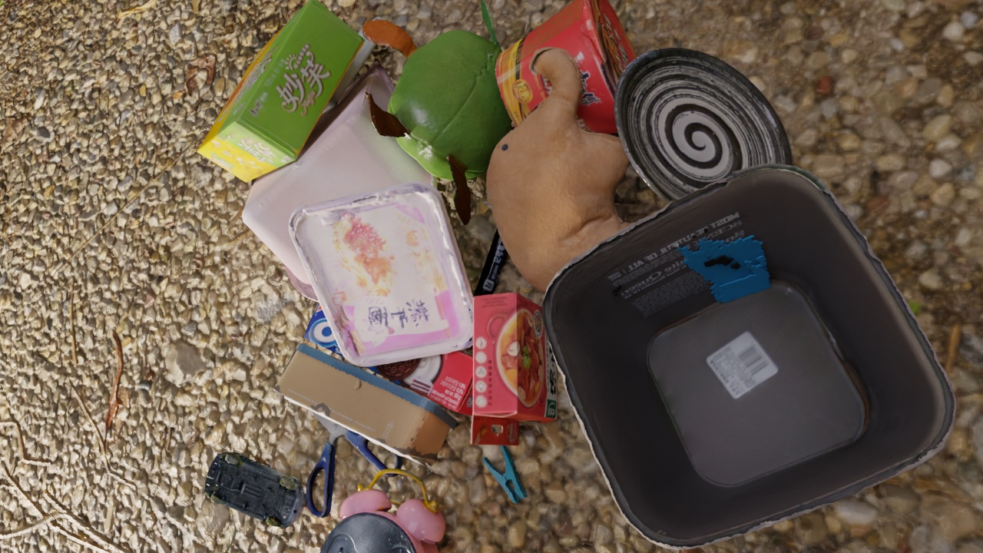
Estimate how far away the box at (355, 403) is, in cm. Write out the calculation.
Endpoints: (287, 364), (445, 443)
Actual span ≈ 17.5 cm
Span in pixels = √((445 − 287)² + (443 − 364)²) = 177 px
Focal length ≈ 700 px
Distance = focal length × actual span / span in pixels = 700 × 17.5 / 177 = 69.2 cm
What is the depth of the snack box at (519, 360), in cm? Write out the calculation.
Endpoints: (515, 292), (512, 446)
Actual span ≈ 13.9 cm
Span in pixels = √((515 − 512)² + (446 − 292)²) = 154 px
Distance = focal length × actual span / span in pixels = 700 × 13.9 / 154 = 63.2 cm
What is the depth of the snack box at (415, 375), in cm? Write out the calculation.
Endpoints: (310, 319), (471, 388)
Actual span ≈ 18.0 cm
Span in pixels = √((471 − 310)² + (388 − 319)²) = 175 px
Distance = focal length × actual span / span in pixels = 700 × 18.0 / 175 = 72.0 cm
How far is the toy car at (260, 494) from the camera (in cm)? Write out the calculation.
Endpoints: (208, 469), (302, 509)
Actual span ≈ 11.2 cm
Span in pixels = √((302 − 208)² + (509 − 469)²) = 102 px
Distance = focal length × actual span / span in pixels = 700 × 11.2 / 102 = 76.9 cm
